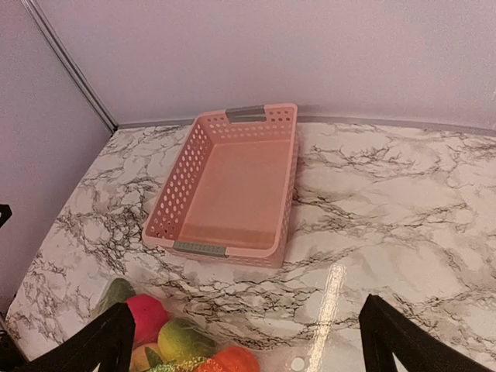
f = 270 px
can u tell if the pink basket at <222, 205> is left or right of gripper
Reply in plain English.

Relative to the end effector, the pink basket at <222, 205> falls on the left.

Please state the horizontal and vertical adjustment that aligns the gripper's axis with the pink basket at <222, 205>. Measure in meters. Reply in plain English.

The in-plane displacement from the gripper axis to the pink basket at <222, 205> amounts to 0.036m left and 0.160m down.

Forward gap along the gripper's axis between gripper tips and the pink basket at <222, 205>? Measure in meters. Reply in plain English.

In the pointing direction, the distance still to close between the jaws and the pink basket at <222, 205> is 0.348m.

